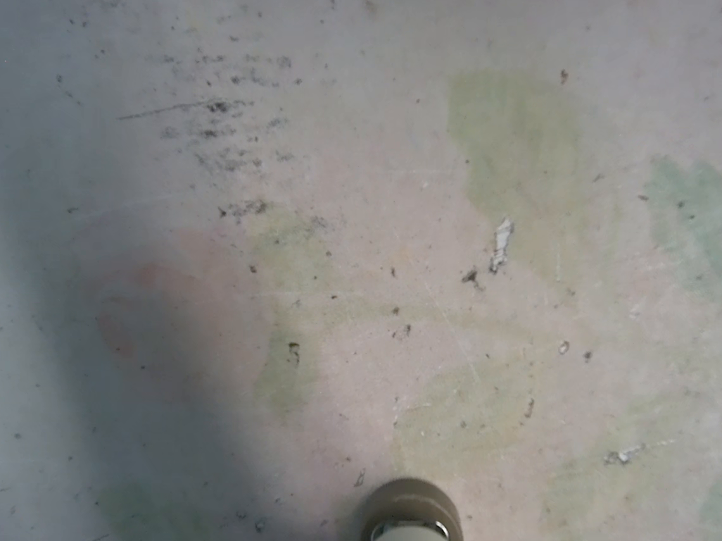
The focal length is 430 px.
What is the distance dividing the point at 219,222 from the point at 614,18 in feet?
0.313

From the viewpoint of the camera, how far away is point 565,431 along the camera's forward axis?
96mm

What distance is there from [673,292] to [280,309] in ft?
0.303

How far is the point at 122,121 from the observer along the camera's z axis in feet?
0.368

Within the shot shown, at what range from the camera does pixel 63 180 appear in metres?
0.116

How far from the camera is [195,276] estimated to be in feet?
0.367

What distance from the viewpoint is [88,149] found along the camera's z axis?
11.4 centimetres

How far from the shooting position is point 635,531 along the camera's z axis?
94 millimetres

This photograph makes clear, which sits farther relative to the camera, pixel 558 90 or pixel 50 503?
pixel 50 503

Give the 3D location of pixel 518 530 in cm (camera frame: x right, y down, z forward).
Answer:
(4.1, 6.4, 10.0)

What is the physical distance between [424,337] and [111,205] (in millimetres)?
81

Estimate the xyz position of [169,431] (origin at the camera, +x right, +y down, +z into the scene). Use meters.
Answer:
(-0.050, 0.041, 0.116)

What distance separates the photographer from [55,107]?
11.5 centimetres

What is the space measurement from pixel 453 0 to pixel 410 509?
0.108 metres

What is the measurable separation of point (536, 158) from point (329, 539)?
0.342 ft

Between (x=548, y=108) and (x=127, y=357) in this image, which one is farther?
(x=127, y=357)

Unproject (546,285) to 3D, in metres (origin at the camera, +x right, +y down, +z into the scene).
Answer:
(0.043, 0.004, 0.095)

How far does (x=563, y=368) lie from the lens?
96 mm

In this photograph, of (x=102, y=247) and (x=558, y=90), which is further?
(x=102, y=247)

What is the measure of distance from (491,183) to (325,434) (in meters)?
0.070

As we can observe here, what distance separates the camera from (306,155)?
0.104 meters
